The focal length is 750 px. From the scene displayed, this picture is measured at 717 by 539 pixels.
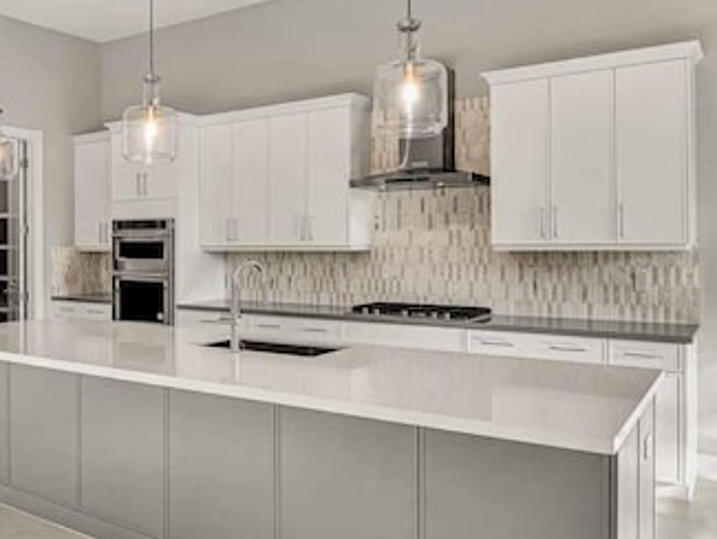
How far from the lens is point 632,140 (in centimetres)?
434

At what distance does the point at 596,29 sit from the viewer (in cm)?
478

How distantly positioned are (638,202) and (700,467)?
1574 millimetres

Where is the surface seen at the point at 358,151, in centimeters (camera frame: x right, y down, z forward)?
(-1, -86, 542)

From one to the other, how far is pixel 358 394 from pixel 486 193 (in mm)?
2990

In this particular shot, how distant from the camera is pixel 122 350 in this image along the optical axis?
3.26 m

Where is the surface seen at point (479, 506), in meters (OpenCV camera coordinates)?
(0.36, 0.73, 2.42)

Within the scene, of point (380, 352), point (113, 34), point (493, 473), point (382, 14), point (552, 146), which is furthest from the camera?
point (113, 34)

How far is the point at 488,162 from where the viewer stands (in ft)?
16.8

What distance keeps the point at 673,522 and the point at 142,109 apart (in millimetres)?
3203

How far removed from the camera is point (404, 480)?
2.54 metres

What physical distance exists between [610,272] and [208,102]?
139 inches

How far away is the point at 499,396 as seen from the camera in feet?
8.00

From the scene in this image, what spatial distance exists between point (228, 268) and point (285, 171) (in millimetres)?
1165

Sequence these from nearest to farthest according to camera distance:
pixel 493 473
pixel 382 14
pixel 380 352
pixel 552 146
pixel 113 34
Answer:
pixel 493 473 < pixel 380 352 < pixel 552 146 < pixel 382 14 < pixel 113 34

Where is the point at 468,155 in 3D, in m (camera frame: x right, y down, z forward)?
(0.73, -0.78, 5.21)

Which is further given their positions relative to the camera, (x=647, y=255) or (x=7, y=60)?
(x=7, y=60)

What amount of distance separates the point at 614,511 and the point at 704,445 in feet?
8.82

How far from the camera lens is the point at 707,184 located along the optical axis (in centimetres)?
453

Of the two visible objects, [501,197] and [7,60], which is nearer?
[501,197]

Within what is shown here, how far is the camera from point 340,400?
7.69 ft

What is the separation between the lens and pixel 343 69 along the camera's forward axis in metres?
5.70

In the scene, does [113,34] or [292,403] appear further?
[113,34]
